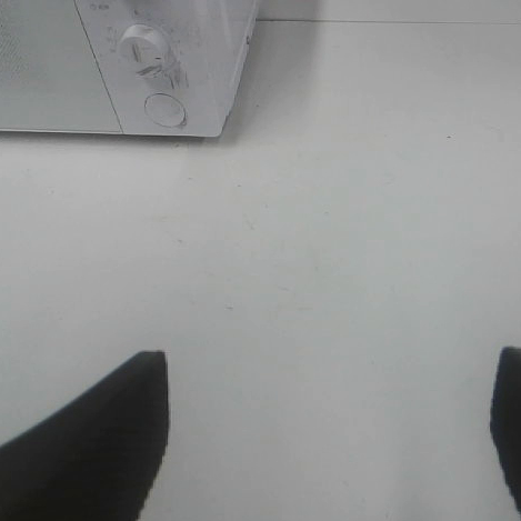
<question>Determine the left-right offset of the round button from the fingertips. Report lengths in millimetres. No need to be exact.</question>
<answer>left: 140</answer>
<question>How far in front of the tool tip does the round button sit along the gripper's pointing direction, ignoring sideways offset (millimetres)? No need to be exact. Digits only.</question>
<answer>411</answer>
